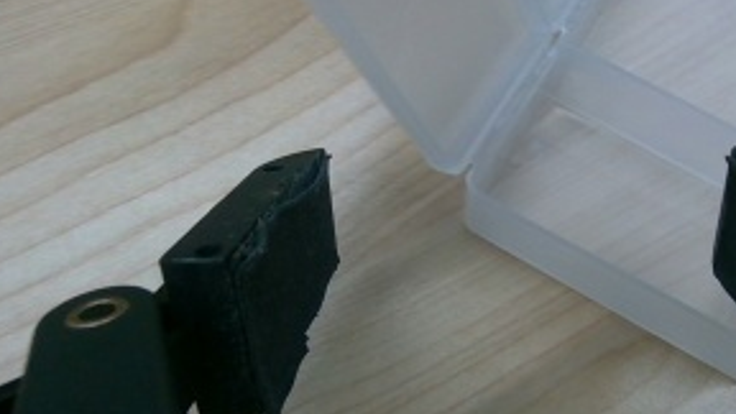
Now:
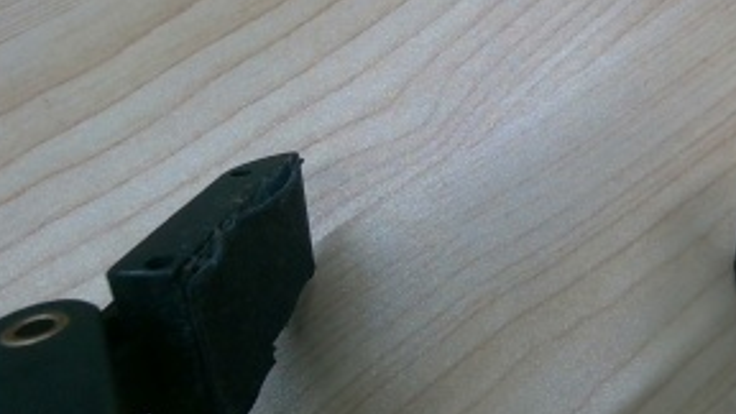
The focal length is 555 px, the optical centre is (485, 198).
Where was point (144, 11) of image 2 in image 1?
[36, 84]
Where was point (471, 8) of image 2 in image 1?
[364, 128]
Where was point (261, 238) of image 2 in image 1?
on the gripper
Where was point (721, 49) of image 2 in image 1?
[597, 205]
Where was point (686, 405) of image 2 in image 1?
out of view
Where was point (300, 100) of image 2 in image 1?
[174, 205]
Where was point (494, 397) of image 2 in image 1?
out of view
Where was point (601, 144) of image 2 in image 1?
[459, 291]
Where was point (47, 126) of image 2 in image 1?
out of view
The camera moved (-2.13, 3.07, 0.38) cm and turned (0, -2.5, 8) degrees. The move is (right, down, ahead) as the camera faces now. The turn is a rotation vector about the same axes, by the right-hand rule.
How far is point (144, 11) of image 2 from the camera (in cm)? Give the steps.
Same point in image 1: (36, 84)
Lens distortion: small
Corrected for the turn = (36, 84) rotated by (0, 2.5, -8) degrees = (64, 148)
Shift in y = 148 - 11 = 137 px
Pixels from centre = 148 - 198 = -50 px
Depth = (focal length * move down - pixels from centre * move ahead) / shift = (555 * 3.07 - (-50) * 0.38) / 137 = (1703.85 - (-19)) / 137 = 1722.85 / 137 = 12.6 cm
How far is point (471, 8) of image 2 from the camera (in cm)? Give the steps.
Same point in image 1: (364, 128)
Lens distortion: small
Corrected for the turn = (364, 128) rotated by (0, 2.5, -8) degrees = (381, 144)
Shift in y = 144 - 8 = 136 px
Pixels from centre = 144 - 198 = -54 px
Depth = (focal length * move down - pixels from centre * move ahead) / shift = (555 * 3.07 - (-54) * 0.38) / 136 = (1703.85 - (-20.52)) / 136 = 1724.37 / 136 = 12.7 cm
